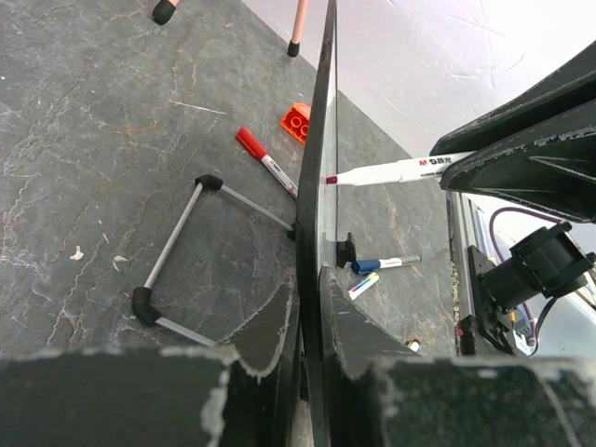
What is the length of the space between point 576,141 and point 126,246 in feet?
0.872

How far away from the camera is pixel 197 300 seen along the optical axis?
28.8cm

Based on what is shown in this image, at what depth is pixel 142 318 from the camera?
0.827 ft

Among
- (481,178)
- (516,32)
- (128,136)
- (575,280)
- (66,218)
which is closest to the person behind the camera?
(481,178)

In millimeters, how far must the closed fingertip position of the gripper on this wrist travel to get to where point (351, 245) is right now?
290

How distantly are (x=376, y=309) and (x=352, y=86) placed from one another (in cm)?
50.2

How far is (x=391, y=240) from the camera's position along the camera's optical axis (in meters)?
0.516

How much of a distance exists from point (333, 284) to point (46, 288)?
0.187m

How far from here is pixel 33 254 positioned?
0.239 meters

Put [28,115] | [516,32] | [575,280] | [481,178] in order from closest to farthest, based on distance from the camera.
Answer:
[481,178] < [28,115] < [575,280] < [516,32]

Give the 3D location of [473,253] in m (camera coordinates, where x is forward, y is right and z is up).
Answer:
(0.610, 0.272, -0.047)

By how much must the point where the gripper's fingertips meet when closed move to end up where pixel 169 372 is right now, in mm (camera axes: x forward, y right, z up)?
(-115, -16, 6)

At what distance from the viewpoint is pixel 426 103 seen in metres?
0.750

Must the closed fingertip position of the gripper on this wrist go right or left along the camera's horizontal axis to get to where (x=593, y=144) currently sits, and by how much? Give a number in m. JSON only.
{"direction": "right", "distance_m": 0.121}

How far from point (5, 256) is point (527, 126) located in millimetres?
278

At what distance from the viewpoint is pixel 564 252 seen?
486mm

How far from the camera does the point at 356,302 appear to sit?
1.291ft

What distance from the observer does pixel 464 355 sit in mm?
458

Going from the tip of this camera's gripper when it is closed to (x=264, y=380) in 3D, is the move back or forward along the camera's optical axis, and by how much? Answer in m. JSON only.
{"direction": "back", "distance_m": 0.107}

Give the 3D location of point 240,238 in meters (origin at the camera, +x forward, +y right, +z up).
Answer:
(0.352, -0.049, -0.013)

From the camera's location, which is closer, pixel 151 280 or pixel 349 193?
pixel 151 280

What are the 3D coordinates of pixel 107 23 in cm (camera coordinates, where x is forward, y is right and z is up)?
(42.4, -19.6, 20.6)

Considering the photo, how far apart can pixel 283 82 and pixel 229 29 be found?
0.111 meters

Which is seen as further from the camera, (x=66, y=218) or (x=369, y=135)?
(x=369, y=135)

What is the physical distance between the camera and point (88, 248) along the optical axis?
0.262m

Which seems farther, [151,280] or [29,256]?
[151,280]

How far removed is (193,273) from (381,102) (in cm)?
59.2
